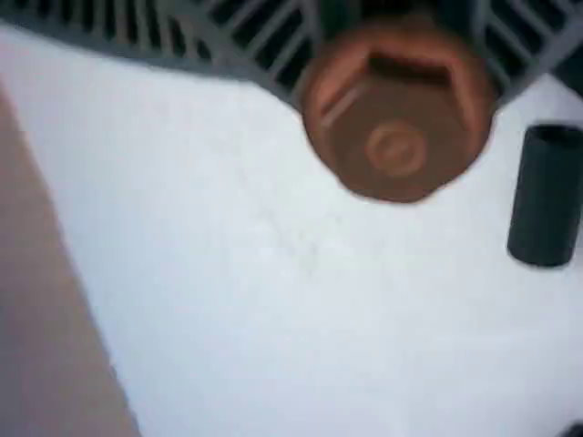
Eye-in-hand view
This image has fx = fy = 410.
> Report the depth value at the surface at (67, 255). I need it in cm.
~19.1 centimeters
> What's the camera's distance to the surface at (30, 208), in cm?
~18.8 centimeters
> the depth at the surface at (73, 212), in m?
~0.195 meters
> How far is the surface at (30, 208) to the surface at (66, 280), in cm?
~3.7 centimeters
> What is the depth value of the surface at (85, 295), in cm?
~19.0 centimeters
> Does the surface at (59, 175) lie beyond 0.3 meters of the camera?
Nope
